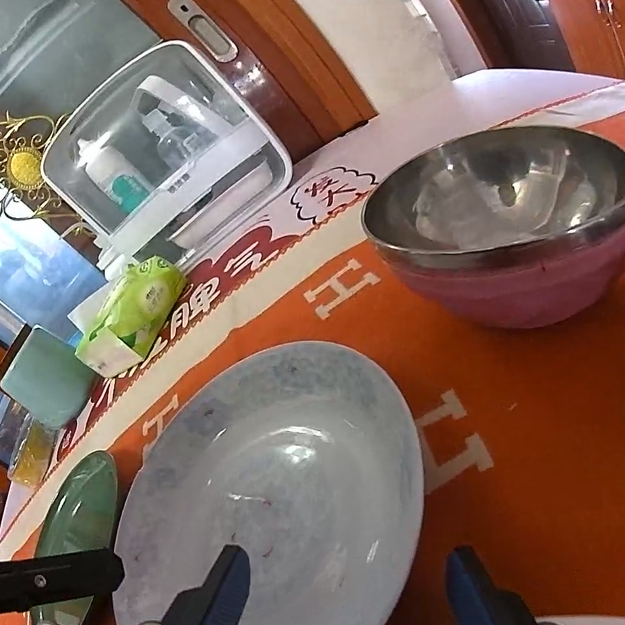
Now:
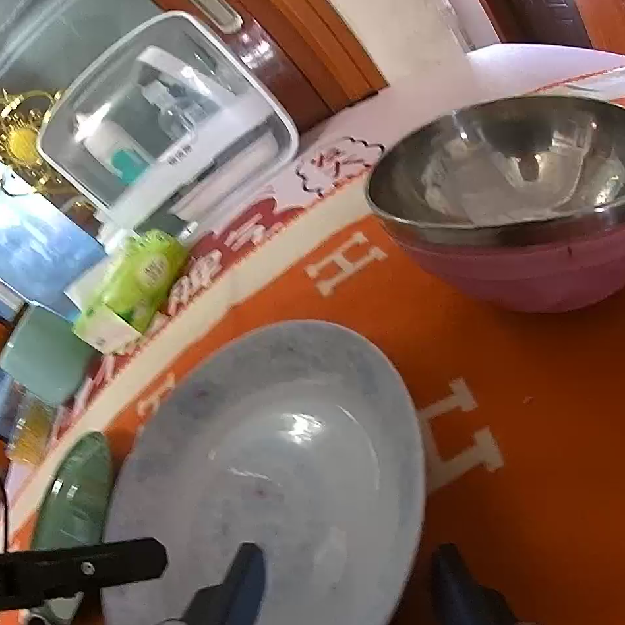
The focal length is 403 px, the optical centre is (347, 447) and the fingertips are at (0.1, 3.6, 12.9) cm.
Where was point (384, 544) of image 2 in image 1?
[385, 541]
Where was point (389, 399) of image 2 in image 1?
[387, 411]
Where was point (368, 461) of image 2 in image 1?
[370, 468]
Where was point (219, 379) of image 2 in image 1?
[225, 398]
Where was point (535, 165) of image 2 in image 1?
[513, 192]
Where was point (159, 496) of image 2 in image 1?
[168, 508]
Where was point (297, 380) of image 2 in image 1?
[301, 396]
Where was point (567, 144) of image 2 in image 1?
[543, 171]
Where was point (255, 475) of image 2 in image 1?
[262, 486]
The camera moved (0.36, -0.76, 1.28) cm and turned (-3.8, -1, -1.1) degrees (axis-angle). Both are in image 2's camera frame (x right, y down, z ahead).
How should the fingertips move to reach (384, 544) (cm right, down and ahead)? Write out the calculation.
Match in image 1: (385, 541)
Lens distortion: small
Corrected for the turn = (385, 541) rotated by (3.8, 1, 1.1) degrees = (390, 514)
Parallax in y = 514 − 544 = -30 px
Pixels from centre = 514 − 447 = 67 px
Depth = (focal length × move down − pixels from centre × move ahead) / parallax = (403 × (-0.76) − 67 × 1.28) / (-30) = (-306.28 − 85.76) / (-30) = -392.04 / (-30) = 13.1 cm
Right of the camera = (x − centre x) × depth / focal length = (384 − 347) × 13.1 / 403 = 1.2 cm
Down from the camera = (y − centre y) × depth / focal length = (544 − 447) × 13.1 / 403 = 3.2 cm
Offset = (right, down, depth) − fingertips = (1.2, 3.2, 13.1) − (0.1, 3.6, 12.9) = (1.1, -0.4, 0.2) cm
Would closing now pinch that exact spot? yes
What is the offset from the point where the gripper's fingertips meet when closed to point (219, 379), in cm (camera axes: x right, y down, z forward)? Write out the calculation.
Match in image 1: (225, 398)
Lens distortion: too large to triangulate
Estimated depth ≈ 20.4 cm
Right of the camera ≈ -6.8 cm
Down from the camera ≈ -3.6 cm
Offset = (right, down, depth) − fingertips = (-6.8, -3.6, 20.4) − (0.1, 3.6, 12.9) = (-6.9, -7.2, 7.5) cm
Would closing now pinch that exact spot? no
